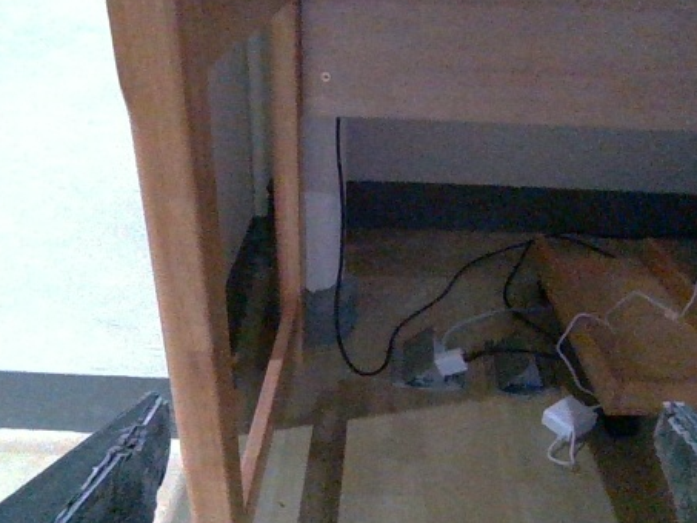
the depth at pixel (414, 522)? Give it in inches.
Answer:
29.6
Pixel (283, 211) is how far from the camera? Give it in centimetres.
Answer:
83.5
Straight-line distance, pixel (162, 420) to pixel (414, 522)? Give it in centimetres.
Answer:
72.9
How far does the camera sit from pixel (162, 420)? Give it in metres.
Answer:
0.098
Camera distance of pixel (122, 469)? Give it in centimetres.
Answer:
8.2
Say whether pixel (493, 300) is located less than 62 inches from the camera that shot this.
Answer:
Yes.
